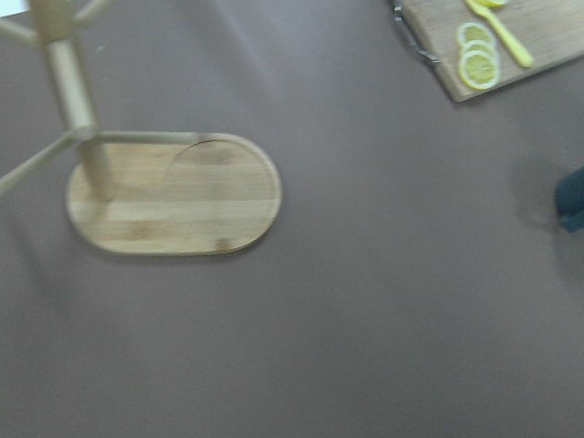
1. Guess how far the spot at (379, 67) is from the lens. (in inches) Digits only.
24.9
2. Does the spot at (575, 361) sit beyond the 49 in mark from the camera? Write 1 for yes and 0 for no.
0
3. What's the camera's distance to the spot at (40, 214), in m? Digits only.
0.475
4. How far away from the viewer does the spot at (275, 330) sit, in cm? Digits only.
48.6
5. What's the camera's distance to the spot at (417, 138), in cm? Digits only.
60.8
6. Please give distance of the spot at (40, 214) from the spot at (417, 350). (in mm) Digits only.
411
